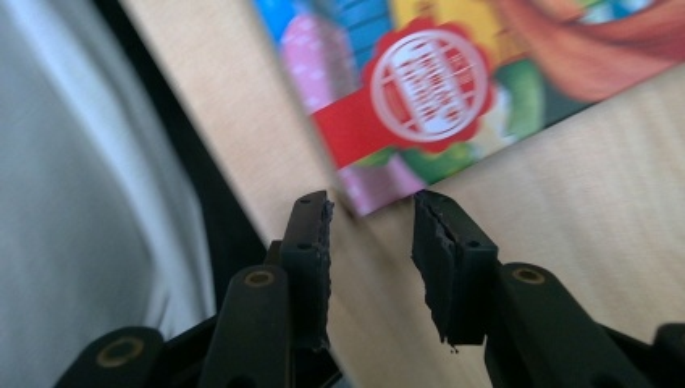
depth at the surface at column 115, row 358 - 2.1 inches
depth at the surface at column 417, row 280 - 4.4 inches
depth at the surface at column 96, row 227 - 5.9 inches
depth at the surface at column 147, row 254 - 6.7 inches
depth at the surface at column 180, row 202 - 6.7 inches
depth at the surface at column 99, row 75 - 5.8 inches
